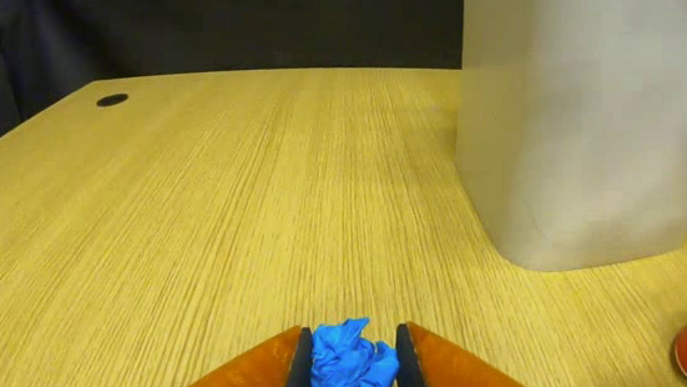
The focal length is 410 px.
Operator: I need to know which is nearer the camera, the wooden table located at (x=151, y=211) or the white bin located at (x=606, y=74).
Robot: white bin
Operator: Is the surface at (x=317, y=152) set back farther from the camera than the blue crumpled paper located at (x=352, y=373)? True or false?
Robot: true
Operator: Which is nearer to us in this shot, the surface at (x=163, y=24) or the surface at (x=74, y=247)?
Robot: surface at (x=74, y=247)
